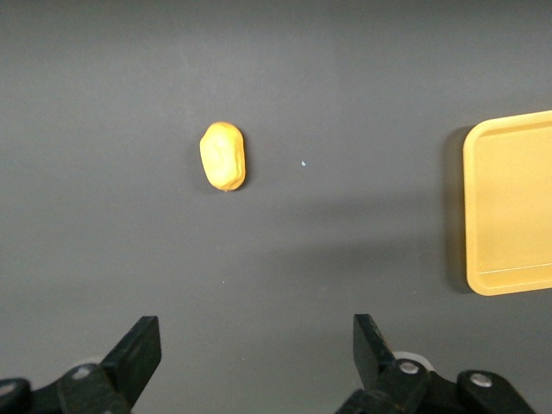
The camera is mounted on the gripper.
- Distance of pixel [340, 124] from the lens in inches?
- 18.9 inches
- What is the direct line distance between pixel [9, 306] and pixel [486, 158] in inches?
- 30.8 inches
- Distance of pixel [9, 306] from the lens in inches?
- 21.4 inches
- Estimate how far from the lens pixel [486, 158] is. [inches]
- 19.1 inches
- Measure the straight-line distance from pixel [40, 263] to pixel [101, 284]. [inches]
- 3.9 inches
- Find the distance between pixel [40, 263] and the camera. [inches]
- 20.8 inches
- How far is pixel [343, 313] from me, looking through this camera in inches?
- 21.4 inches
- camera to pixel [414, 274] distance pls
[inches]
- 20.8 inches
